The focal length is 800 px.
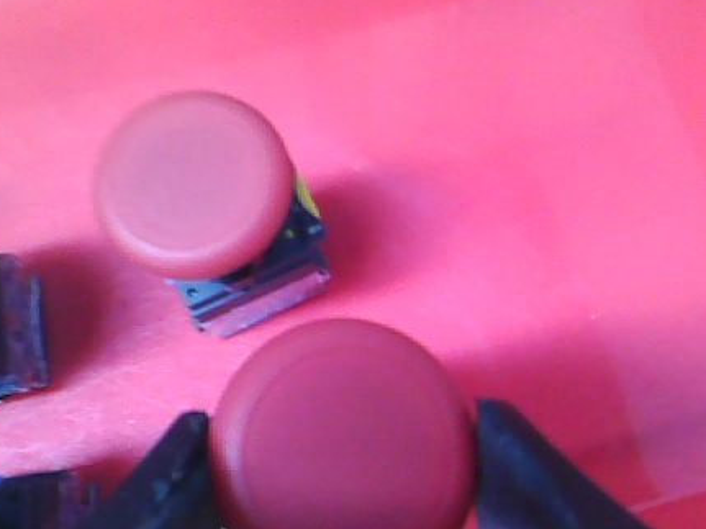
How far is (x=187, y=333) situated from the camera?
0.742 ft

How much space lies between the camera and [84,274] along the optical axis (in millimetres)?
232

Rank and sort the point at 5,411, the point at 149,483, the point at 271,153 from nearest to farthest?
1. the point at 149,483
2. the point at 271,153
3. the point at 5,411

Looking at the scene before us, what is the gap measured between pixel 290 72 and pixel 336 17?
0.024m

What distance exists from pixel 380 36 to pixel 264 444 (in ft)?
0.569

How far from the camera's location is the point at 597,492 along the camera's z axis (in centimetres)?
8.9

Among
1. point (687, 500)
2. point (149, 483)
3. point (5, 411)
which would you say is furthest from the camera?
point (5, 411)

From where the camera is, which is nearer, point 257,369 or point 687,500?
point 257,369

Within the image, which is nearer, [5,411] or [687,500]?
[687,500]

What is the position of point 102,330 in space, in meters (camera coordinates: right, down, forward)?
(-0.071, 0.019, 0.227)

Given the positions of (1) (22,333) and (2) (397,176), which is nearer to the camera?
(1) (22,333)

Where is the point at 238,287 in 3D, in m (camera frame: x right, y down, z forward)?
(-0.028, 0.006, 0.193)

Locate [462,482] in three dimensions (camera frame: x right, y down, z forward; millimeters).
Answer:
(14, 28, 106)

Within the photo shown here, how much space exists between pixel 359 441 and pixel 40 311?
14.5 cm

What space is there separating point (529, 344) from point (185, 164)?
110 millimetres

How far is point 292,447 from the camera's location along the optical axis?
0.106m

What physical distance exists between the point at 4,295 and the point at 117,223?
0.066 metres

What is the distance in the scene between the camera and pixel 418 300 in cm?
22.5

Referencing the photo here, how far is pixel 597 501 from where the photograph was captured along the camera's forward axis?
0.284 feet

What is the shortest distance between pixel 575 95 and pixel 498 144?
28mm

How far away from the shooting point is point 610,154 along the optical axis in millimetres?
235

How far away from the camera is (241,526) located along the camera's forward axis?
0.338ft

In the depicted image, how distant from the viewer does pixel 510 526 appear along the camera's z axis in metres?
0.096
